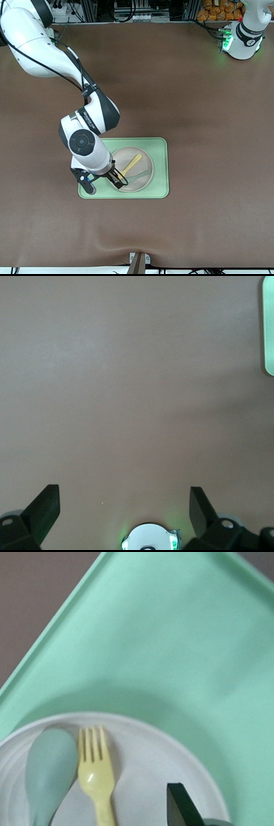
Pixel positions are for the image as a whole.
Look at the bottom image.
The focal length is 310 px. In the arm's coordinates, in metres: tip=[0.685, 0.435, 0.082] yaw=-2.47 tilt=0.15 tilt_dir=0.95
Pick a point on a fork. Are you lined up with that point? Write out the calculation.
Fork: at (99, 791)
Going straight down, the gripper lands at: (96, 741)
Gap right in the image ~ 0.002 m
Gap up in the image ~ -0.038 m
Image right, in the arm's axes = (cos(yaw), sin(yaw)) = (cos(-2.47), sin(-2.47)) = (-0.783, -0.622)
Image up, in the arm's axes = (-sin(yaw), cos(yaw)) = (0.622, -0.783)
Move = gap right * image right + gap up * image up = 0.002 * (-0.783, -0.622) + (-0.038) * (0.622, -0.783) = (-0.025, 0.029) m
New position = tip + move = (0.685, 0.435) + (-0.025, 0.029) = (0.660, 0.464) m
Length of the move = sqrt((-0.025)**2 + 0.029**2) = 0.038 m
Lined up (within 0.02 m)? 0.038 >= 0.02, so no
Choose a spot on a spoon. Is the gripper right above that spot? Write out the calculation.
Spoon: at (47, 774)
Going straight down, the gripper lands at: (96, 741)
Gap right in the image ~ -0.033 m
Gap up in the image ~ -0.019 m
Image right, in the arm's axes = (cos(yaw), sin(yaw)) = (cos(-2.47), sin(-2.47)) = (-0.783, -0.622)
Image up, in the arm's axes = (-sin(yaw), cos(yaw)) = (0.622, -0.783)
Move = gap right * image right + gap up * image up = -0.033 * (-0.783, -0.622) + (-0.019) * (0.622, -0.783) = (0.014, 0.035) m
New position = tip + move = (0.685, 0.435) + (0.014, 0.035) = (0.699, 0.470) m
Length of the move = sqrt(0.014**2 + 0.035**2) = 0.038 m
Lined up (within 0.02 m)? 0.038 >= 0.02, so no
